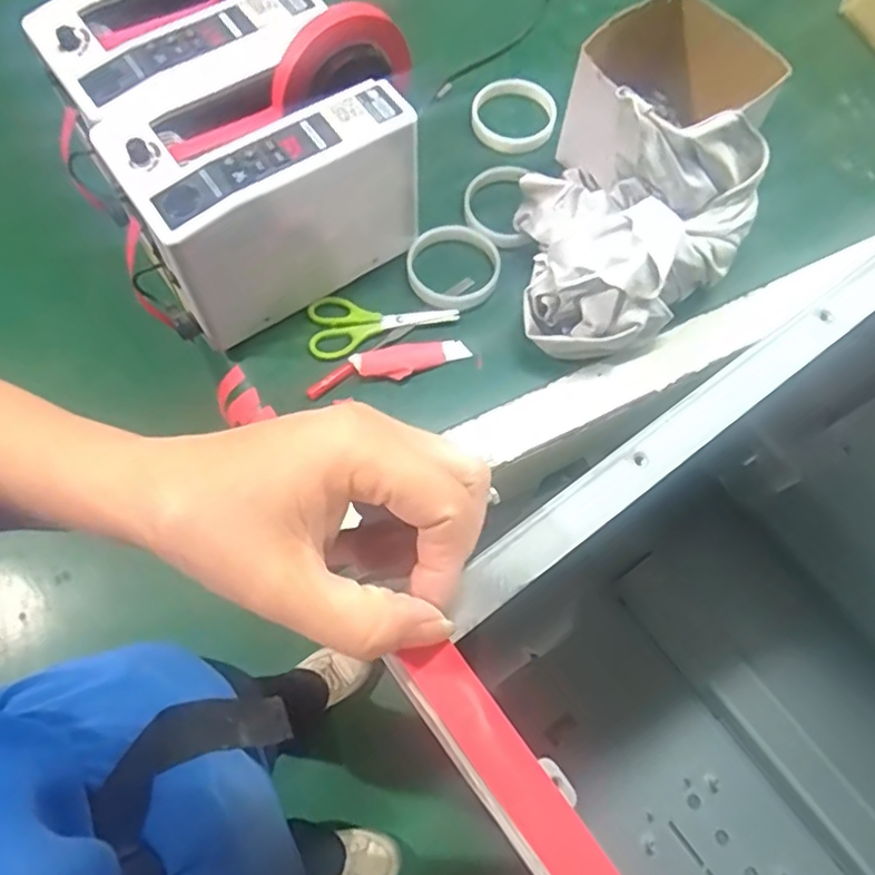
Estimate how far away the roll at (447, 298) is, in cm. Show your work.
Edges: (406, 267), (501, 267)
Physical span ≈ 8.6 cm
Span in the image = 501 − 406 = 95 px
Focal length ≈ 680 px
Depth = focal length × physical span ÷ span in the image = 680 × 8.6 ÷ 95 = 61.6 cm
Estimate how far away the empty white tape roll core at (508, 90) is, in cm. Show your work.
Edges: (470, 116), (557, 116)
Physical span ≈ 8.8 cm
Span in the image = 557 − 470 = 87 px
Depth = focal length × physical span ÷ span in the image = 680 × 8.8 ÷ 87 = 68.8 cm
